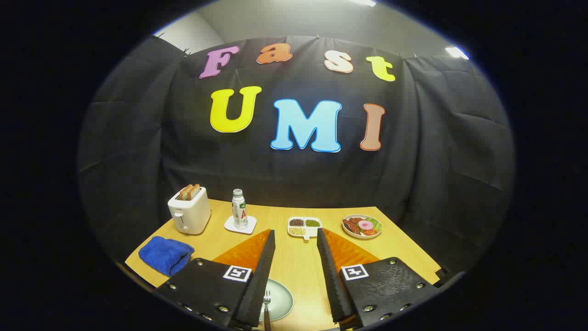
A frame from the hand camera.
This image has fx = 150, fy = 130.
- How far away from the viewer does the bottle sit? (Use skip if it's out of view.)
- 49.0 cm
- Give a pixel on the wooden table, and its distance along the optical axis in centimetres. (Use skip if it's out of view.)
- (298, 262), 40.0 cm
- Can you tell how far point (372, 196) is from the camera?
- 82.0 cm
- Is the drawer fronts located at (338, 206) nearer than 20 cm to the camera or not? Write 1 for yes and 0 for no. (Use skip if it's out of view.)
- skip
